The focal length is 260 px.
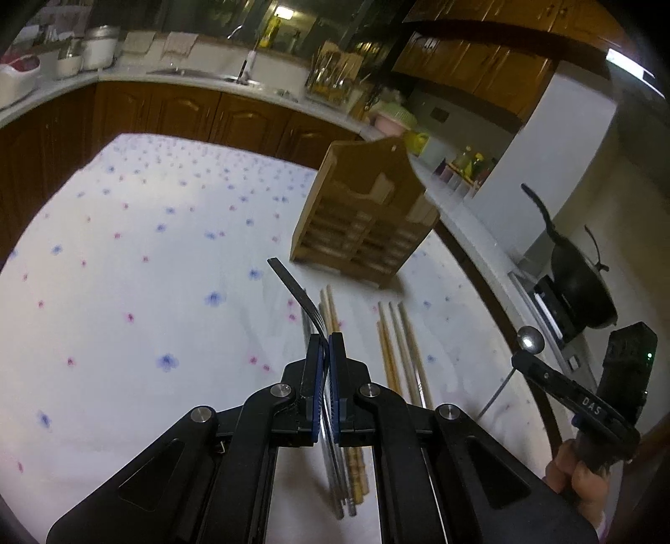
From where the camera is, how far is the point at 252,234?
323mm

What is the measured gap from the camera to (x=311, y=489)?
0.480 ft

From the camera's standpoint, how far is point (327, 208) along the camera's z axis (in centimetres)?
27.2

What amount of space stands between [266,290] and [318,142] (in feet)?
3.728

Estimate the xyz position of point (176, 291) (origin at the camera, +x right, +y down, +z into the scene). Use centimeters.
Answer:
(-13.9, 1.6, 21.8)

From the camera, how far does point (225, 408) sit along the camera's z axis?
0.169m

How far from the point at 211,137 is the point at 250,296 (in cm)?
113.2

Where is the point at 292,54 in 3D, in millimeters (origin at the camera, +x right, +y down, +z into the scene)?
(-187, -1381, 1172)

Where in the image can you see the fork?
[300, 296]

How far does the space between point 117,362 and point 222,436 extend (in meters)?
0.158

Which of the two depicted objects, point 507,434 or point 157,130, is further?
point 157,130

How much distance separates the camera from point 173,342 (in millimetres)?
184

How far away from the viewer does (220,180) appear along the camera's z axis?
383 mm

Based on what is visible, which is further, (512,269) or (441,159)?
(441,159)

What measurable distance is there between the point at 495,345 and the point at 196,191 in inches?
22.13

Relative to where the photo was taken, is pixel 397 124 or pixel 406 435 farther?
pixel 397 124

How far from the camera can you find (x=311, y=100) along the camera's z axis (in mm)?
1316

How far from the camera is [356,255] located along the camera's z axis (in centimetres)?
31.9
